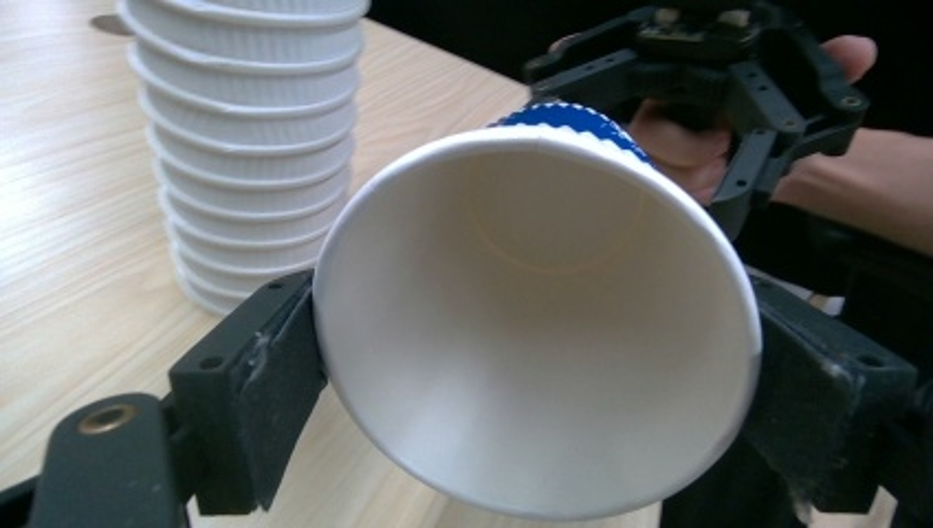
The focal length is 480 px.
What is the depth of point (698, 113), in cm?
22.5
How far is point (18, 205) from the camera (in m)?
0.241
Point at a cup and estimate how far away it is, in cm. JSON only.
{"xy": [535, 313], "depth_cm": 11.4}
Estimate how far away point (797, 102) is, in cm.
19.5
